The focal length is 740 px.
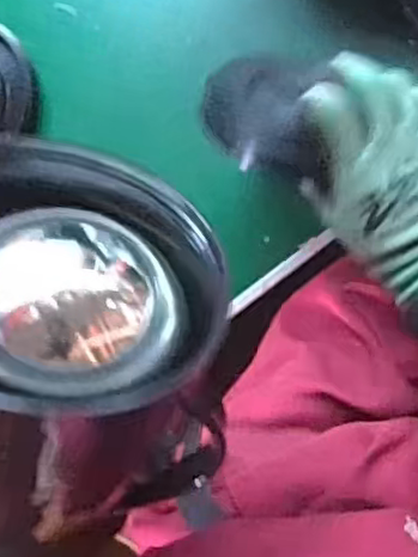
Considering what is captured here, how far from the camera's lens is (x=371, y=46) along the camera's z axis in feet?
1.77

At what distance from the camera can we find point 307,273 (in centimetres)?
57.1

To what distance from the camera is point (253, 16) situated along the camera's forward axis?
56.8 centimetres

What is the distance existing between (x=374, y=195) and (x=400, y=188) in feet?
0.06

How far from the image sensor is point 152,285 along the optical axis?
1.041 ft

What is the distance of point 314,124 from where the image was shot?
403mm

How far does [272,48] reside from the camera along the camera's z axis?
57.1 centimetres

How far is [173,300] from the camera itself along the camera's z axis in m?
0.32

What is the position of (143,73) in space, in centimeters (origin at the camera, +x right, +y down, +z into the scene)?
(-5.0, -16.3, 59.6)

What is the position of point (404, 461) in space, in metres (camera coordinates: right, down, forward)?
(0.122, 0.114, 0.455)

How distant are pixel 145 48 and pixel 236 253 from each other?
177mm

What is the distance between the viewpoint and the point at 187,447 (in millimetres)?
391

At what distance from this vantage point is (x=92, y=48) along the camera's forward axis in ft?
1.94

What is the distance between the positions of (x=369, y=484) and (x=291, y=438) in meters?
0.06

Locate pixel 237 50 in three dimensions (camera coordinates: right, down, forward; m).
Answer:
(0.024, -0.180, 0.580)
